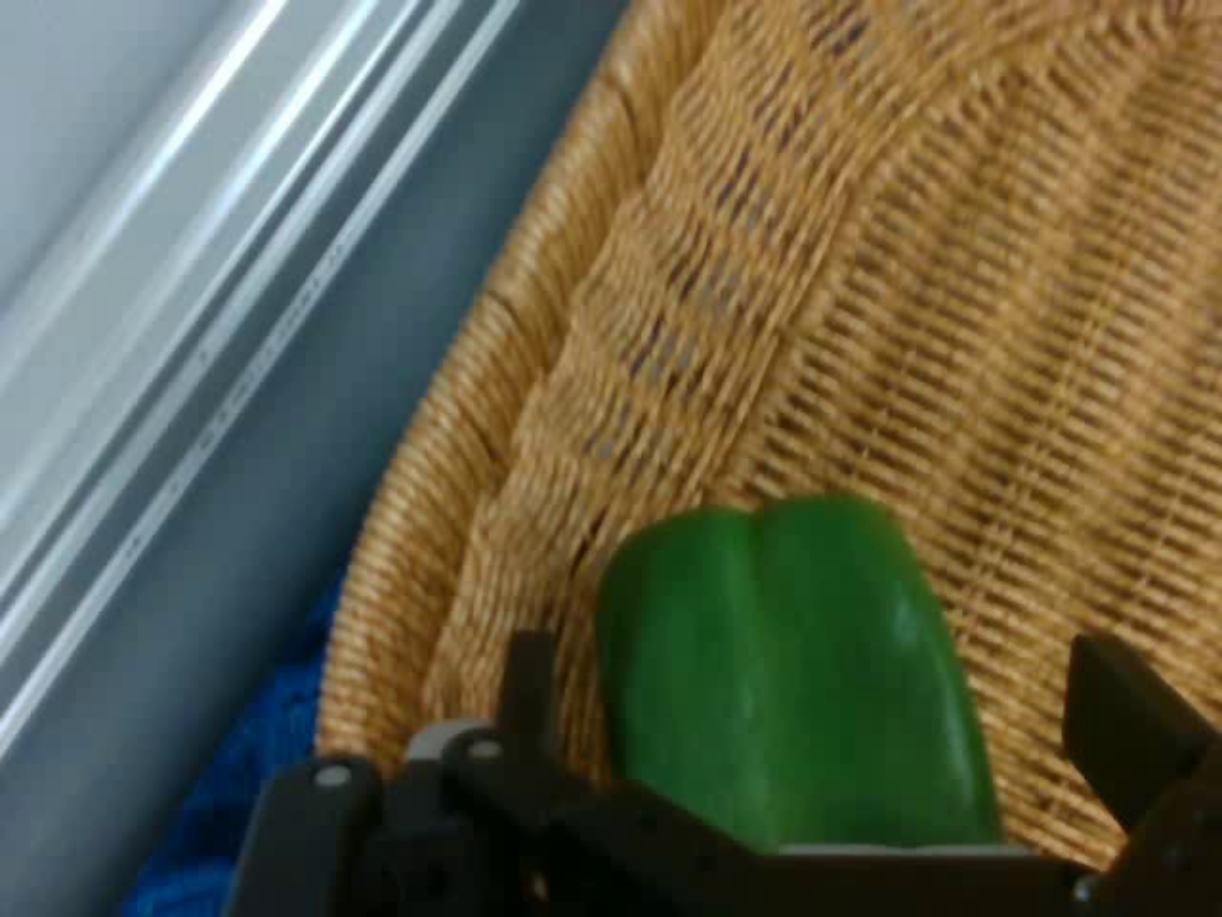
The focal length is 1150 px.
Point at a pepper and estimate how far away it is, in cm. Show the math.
Pixel: (787, 696)
Edge pixels: (605, 702), (960, 664)
Size in the image = sqrt((960 - 605)^2 + (702 - 664)^2) = 357 px
Physical size ≈ 6.1 cm
Depth = focal length * physical size / size in the image = 1150 * 6.1 / 357 = 19.6 cm
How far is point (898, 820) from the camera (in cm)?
18.6
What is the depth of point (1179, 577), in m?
0.251
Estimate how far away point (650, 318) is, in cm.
25.5
